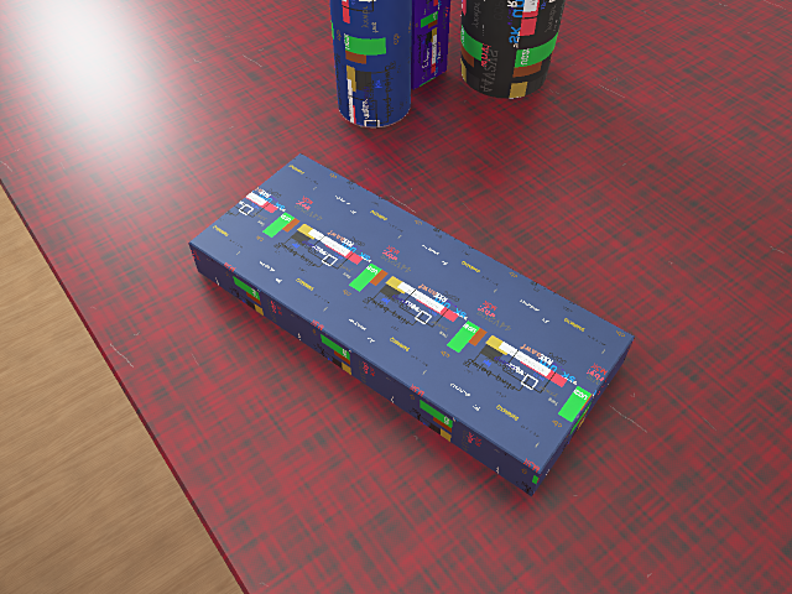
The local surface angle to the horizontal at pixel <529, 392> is 0°.
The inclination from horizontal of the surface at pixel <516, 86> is 85°.
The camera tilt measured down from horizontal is 52°.
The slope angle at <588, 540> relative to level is 0°.
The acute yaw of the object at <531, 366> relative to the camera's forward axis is 52°.
